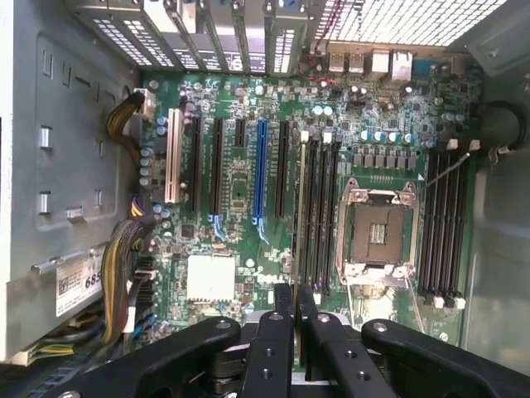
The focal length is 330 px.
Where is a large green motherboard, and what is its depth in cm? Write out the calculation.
Location: (234, 236)
Edges: (145, 199), (424, 202)
Size in pixels = √((424 - 145)² + (202 - 199)²) = 279 px
Actual size ≈ 26.2 cm
Distance = focal length · actual size / size in pixels = 330 · 26.2 / 279 = 31.0 cm
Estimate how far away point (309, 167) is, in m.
0.305
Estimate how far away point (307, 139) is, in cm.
30.0
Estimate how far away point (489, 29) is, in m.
0.229
